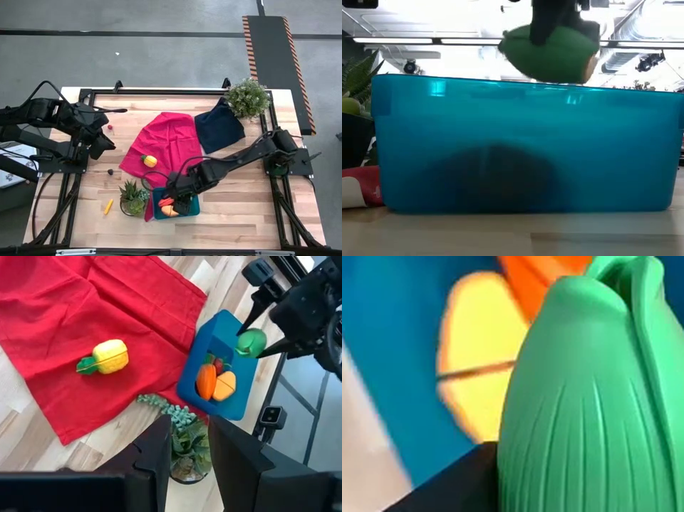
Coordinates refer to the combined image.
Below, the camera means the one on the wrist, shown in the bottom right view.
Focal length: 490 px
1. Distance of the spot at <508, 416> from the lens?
0.090m
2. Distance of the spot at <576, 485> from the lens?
0.079m
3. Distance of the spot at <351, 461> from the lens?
0.265m
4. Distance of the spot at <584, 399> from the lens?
0.077m
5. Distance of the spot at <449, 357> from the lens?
0.197m
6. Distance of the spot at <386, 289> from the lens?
0.202m
